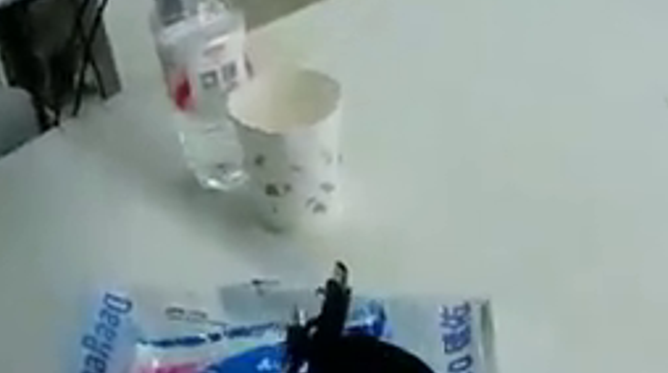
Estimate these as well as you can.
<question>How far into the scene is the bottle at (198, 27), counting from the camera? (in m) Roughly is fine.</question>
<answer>Approx. 0.31 metres</answer>
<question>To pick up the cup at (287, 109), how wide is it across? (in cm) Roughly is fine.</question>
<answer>Approx. 5 centimetres</answer>
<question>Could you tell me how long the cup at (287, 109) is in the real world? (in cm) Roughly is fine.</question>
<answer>Approx. 10 centimetres</answer>
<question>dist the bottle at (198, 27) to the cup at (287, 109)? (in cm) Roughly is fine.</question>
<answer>Approx. 8 centimetres</answer>
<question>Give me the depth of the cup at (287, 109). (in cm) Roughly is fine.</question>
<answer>Approx. 34 centimetres</answer>
